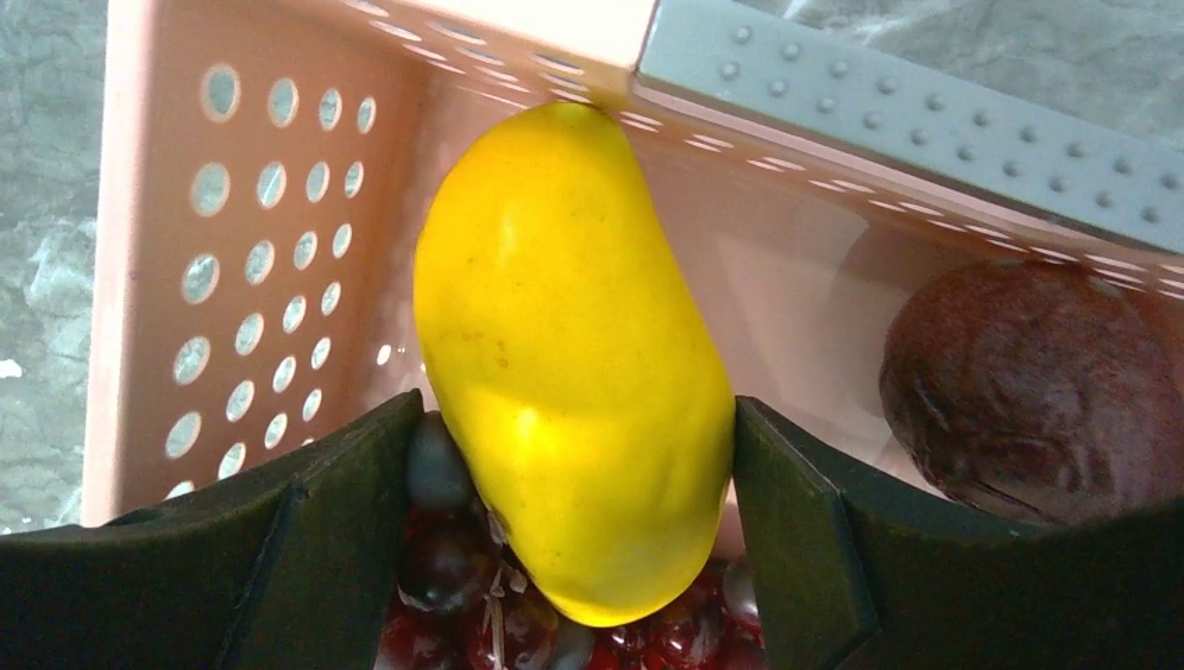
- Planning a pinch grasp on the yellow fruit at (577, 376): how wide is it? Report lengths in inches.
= 2
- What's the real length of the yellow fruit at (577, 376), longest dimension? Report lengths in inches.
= 4
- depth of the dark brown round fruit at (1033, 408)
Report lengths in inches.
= 5
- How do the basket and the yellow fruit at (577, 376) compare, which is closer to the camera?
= basket
